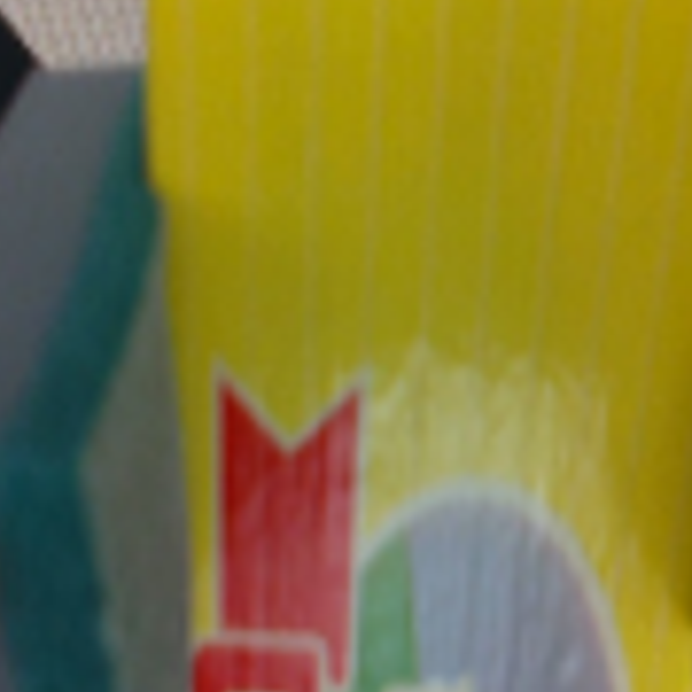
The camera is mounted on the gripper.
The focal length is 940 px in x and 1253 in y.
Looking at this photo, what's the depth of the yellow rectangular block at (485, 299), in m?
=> around 0.065 metres
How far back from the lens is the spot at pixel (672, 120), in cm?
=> around 6.3 centimetres
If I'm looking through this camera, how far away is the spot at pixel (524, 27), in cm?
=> around 6.1 centimetres
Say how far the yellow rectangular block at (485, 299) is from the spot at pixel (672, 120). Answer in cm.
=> around 1.5 centimetres
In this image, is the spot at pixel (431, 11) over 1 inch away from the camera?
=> yes
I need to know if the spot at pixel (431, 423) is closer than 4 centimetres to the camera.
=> no
